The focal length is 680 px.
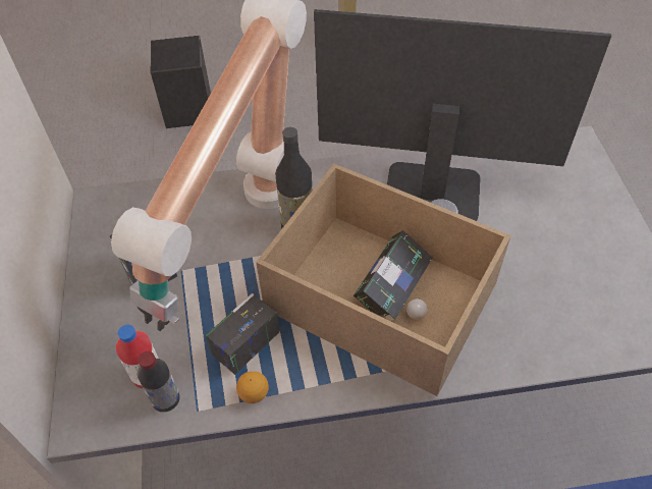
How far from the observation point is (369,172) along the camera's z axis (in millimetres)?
1677

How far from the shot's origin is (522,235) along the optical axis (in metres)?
1.549

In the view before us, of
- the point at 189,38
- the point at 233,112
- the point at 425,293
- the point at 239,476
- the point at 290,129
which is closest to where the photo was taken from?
the point at 233,112

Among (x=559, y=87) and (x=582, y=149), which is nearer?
(x=559, y=87)

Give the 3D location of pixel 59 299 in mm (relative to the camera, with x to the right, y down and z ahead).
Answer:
(-575, 118, 1472)

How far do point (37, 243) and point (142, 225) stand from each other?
35.9 centimetres

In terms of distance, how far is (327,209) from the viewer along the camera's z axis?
1.511 m

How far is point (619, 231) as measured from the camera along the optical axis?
5.086ft

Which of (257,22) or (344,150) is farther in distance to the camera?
(344,150)

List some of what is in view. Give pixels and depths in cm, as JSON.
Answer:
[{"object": "box", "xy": [393, 276], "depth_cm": 140.7}, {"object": "bottle", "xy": [291, 177], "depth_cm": 139.4}]

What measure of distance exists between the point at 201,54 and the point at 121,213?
4.354ft

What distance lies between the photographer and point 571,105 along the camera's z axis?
4.451 ft

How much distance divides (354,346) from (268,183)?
1.483 feet

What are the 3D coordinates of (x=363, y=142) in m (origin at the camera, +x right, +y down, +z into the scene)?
(0.083, -0.230, 1.531)

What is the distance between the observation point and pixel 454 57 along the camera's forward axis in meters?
1.314

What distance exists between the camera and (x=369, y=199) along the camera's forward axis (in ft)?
4.824

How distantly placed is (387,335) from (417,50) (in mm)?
549

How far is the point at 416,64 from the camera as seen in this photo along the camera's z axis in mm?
1342
